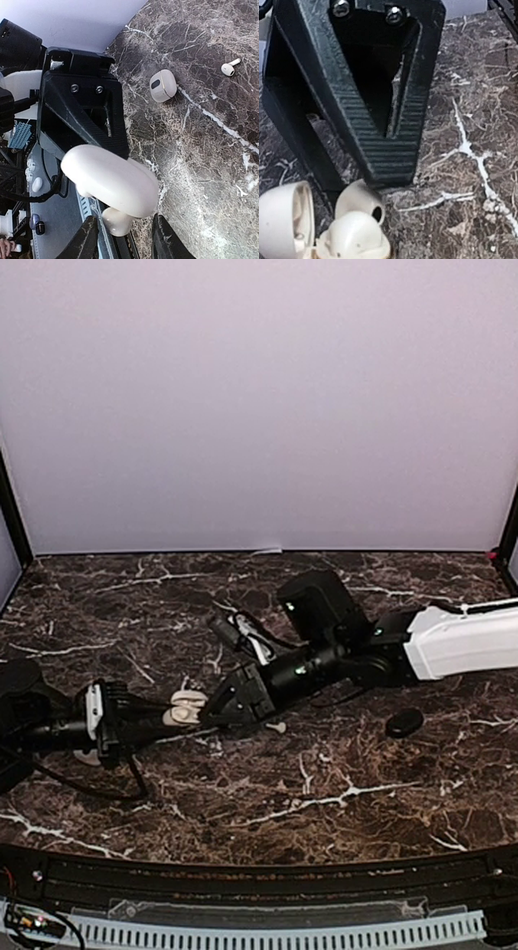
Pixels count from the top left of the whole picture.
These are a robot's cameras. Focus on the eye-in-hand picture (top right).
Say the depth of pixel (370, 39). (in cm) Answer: 13.0 centimeters
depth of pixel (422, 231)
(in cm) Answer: 28.2 centimeters
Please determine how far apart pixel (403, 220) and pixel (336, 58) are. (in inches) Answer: 8.6 inches
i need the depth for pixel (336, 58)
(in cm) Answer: 10.8 centimeters
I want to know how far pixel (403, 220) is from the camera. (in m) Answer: 0.298 meters
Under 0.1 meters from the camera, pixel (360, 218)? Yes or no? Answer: yes
